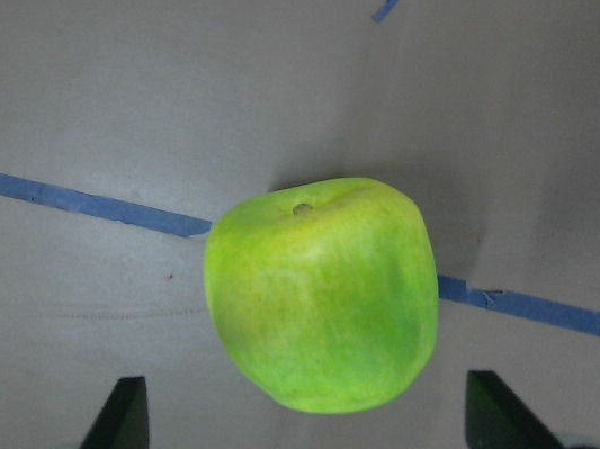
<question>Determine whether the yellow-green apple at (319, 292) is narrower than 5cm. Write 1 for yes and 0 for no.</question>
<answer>0</answer>
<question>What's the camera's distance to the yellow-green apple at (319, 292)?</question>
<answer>15.5cm</answer>
